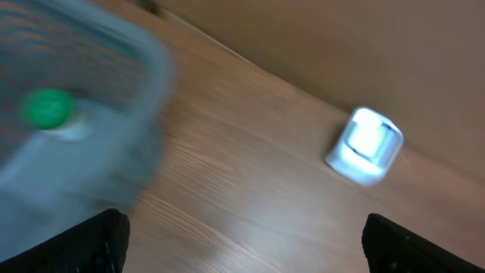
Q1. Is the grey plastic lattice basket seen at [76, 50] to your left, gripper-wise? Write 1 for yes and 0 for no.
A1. 1

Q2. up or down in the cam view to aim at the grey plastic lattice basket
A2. up

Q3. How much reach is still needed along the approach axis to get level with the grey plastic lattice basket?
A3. 11.3 inches

